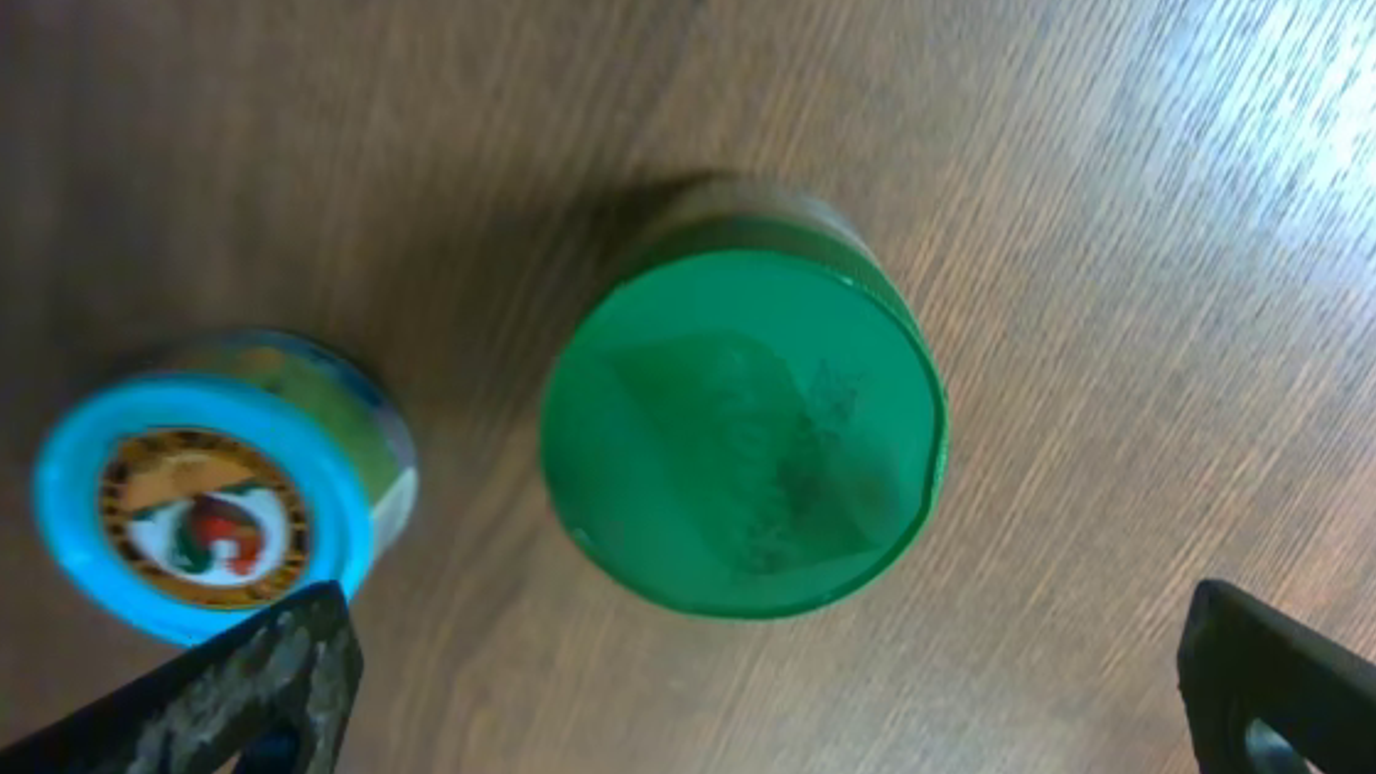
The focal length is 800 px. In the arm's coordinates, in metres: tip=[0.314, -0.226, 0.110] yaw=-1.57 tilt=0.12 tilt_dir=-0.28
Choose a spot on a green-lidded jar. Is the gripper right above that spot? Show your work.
Green-lidded jar: at (745, 409)
Spot straight below the gripper: (767, 480)
Error right in the picture ≈ -0.003 m
Error up in the picture ≈ 0.012 m
Picture right, in the arm's axes = (cos(yaw), sin(yaw)) = (cos(-1.57), sin(-1.57)) = (0.001, -1.000)
Picture up, in the arm's axes = (-sin(yaw), cos(yaw)) = (1.000, 0.001)
Move = error right * picture right + error up * picture up = -0.003 * (0.001, -1.000) + 0.012 * (1.000, 0.001) = (0.012, 0.003) m
New position = tip + move = (0.314, -0.226) + (0.012, 0.003) = (0.326, -0.223) m
Length of the move = sqrt(0.012^2 + 0.003^2) = 0.012 m
Lined up (within 0.02 m)? 0.012 < 0.02, so yes
